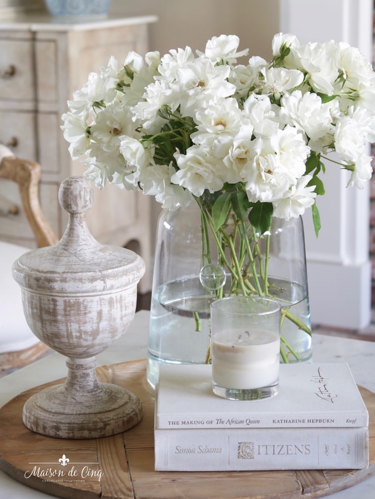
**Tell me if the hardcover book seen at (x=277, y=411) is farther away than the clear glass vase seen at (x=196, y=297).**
No.

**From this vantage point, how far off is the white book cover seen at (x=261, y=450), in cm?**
Around 124.8 cm.

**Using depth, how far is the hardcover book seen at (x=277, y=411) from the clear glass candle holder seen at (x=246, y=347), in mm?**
About 79 mm apart.

